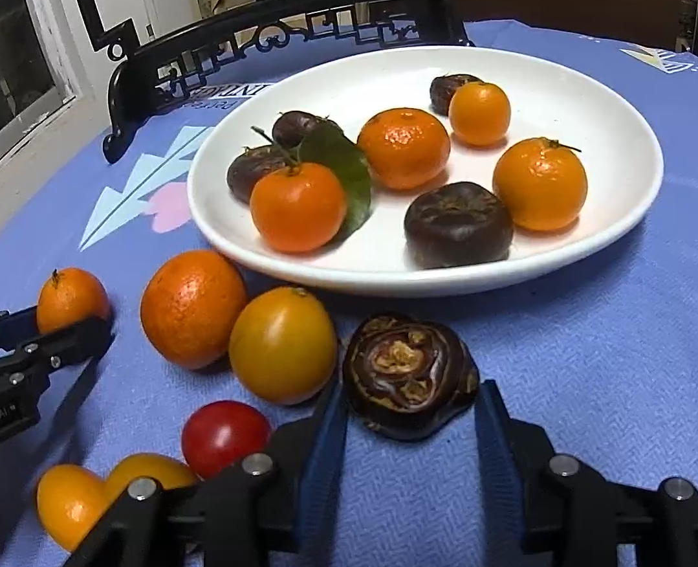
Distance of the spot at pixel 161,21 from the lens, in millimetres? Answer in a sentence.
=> The spot at pixel 161,21 appears at a camera distance of 1061 millimetres.
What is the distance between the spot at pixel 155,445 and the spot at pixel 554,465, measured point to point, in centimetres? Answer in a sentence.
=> The real-world distance between the spot at pixel 155,445 and the spot at pixel 554,465 is approximately 14.2 centimetres.
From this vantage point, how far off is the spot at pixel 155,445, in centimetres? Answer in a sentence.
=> The distance from the camera to the spot at pixel 155,445 is 13.7 centimetres.
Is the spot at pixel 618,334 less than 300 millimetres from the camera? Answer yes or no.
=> Yes
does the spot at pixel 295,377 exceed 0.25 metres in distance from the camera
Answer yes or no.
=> No
